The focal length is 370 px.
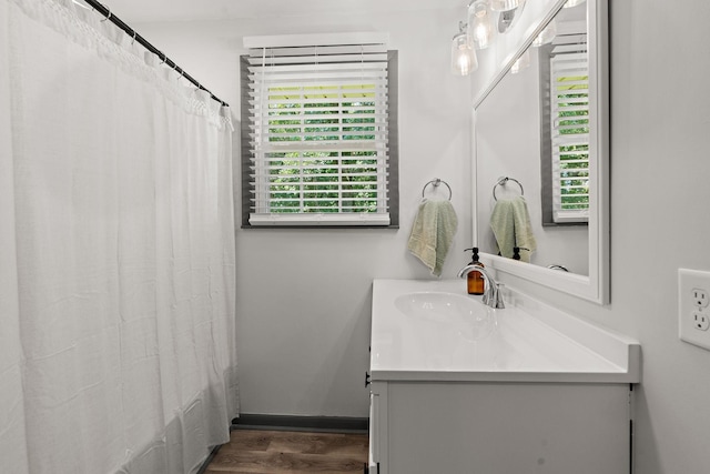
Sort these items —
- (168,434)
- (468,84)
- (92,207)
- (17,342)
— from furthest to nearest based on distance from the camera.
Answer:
(468,84)
(168,434)
(92,207)
(17,342)

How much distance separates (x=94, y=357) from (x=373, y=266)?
4.46ft

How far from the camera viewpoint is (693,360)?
2.10 feet

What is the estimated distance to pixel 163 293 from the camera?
141 cm

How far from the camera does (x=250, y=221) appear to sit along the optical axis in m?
2.14

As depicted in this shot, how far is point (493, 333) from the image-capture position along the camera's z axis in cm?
112

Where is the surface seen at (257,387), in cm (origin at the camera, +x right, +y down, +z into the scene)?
(-57, 88, 218)

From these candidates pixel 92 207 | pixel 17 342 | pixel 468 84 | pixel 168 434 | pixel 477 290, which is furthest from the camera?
pixel 468 84

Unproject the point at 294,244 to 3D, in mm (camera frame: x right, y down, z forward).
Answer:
(-347, 45, 2137)

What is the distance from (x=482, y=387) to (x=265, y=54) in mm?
2065

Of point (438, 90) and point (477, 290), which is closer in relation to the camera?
point (477, 290)

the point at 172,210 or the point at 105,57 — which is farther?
the point at 172,210

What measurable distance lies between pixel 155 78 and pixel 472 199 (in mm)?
1585

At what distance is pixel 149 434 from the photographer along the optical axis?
1.32 meters

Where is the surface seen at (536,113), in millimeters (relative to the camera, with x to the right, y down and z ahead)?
(598, -406, 1226)

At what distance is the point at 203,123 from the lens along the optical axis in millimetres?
1748

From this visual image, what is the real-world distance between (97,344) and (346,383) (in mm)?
1379

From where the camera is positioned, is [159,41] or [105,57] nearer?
[105,57]

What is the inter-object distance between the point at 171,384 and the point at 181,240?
1.87 ft

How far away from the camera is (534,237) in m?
1.29

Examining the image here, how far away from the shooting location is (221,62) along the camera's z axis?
7.13 feet

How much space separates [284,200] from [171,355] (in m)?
1.00

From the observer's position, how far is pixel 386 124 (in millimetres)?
2086
